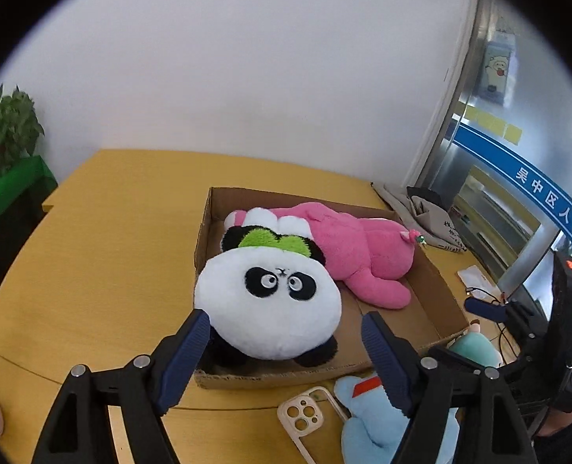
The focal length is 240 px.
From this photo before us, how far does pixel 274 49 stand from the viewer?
0.613m

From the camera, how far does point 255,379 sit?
188 millimetres

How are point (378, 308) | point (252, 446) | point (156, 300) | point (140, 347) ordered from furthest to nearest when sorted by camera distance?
point (378, 308) > point (156, 300) > point (140, 347) > point (252, 446)

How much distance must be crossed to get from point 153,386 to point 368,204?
2.636 ft

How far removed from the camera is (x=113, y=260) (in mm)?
342

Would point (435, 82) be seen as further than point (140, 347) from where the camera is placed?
Yes

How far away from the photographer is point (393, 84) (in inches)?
28.80

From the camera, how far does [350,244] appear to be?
40.9 centimetres

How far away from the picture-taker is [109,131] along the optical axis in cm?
64.7

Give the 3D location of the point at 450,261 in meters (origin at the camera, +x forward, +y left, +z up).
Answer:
(0.643, -0.531, -0.087)

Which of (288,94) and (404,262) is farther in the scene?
(288,94)

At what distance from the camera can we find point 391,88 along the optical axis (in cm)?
74.2

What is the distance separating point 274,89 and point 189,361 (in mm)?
818

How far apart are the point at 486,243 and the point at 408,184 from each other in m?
0.467

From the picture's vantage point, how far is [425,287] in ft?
1.426

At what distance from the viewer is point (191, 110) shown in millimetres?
693

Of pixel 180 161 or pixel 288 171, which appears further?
pixel 288 171

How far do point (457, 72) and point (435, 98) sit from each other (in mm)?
202

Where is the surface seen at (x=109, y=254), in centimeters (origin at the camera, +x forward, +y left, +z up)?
(34.7, 31.8, -3.6)

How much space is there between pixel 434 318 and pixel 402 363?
1.393 feet

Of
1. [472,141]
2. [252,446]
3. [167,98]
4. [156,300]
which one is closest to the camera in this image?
[252,446]

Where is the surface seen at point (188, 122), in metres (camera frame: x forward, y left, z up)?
(0.718, 0.332, 0.377)

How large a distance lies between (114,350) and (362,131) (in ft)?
3.213
